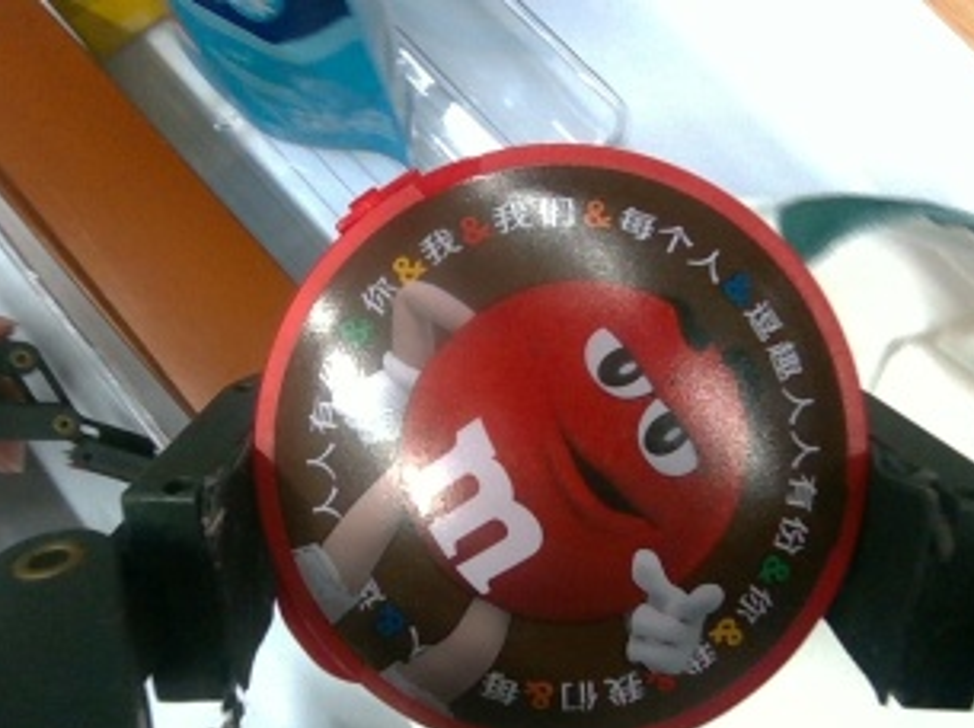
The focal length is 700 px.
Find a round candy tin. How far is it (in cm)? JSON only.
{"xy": [563, 429], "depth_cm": 7.6}
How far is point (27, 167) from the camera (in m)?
0.21
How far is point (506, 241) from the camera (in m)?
0.07
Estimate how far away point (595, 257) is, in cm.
7.5
